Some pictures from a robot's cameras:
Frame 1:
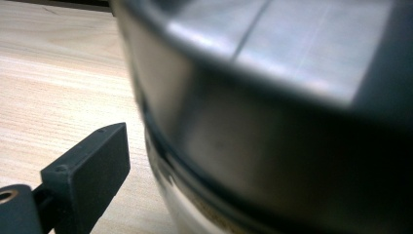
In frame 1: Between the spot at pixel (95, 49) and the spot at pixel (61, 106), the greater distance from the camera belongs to the spot at pixel (95, 49).
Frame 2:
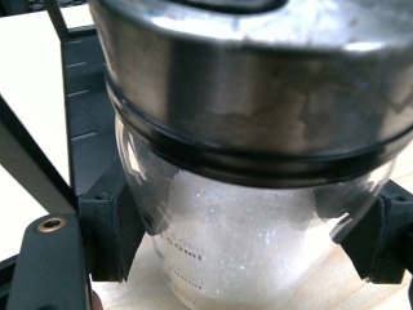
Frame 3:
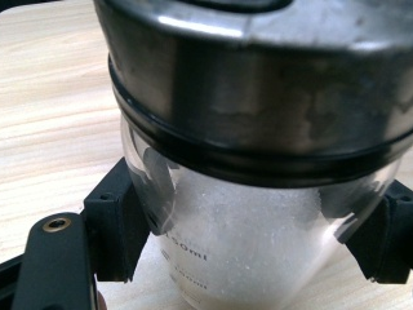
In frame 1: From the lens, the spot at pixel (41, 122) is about 22.0 cm away.
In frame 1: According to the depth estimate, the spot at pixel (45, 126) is 21.7 cm from the camera.
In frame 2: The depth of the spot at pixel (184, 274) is 8.0 cm.
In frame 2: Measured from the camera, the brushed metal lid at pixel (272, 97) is 3.7 cm away.
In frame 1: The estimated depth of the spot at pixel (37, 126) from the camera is 21.7 cm.
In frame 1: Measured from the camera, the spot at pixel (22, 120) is 22.1 cm away.
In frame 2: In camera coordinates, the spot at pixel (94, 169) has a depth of 15.6 cm.
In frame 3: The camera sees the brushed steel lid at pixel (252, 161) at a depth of 4.5 cm.
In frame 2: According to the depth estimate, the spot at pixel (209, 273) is 7.3 cm from the camera.
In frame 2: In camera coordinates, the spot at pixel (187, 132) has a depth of 4.5 cm.
